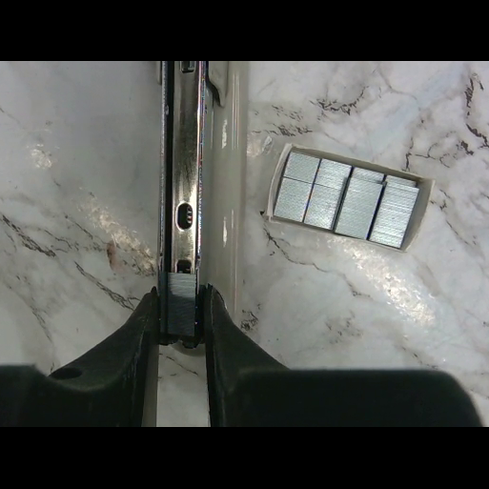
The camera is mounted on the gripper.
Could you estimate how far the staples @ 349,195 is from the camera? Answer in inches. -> 6 inches
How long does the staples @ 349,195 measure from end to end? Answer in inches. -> 1 inch
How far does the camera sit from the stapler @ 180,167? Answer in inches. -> 5 inches
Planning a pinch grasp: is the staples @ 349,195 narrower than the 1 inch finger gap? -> yes
